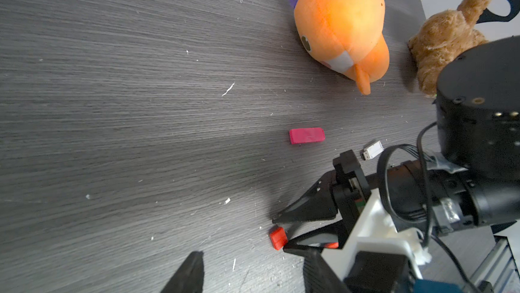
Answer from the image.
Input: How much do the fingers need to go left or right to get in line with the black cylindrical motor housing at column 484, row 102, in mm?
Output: 120 mm right
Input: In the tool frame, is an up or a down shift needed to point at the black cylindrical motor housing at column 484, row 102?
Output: up
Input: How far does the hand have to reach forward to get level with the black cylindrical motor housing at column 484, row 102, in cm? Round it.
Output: 4 cm
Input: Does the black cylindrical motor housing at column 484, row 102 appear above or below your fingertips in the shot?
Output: above
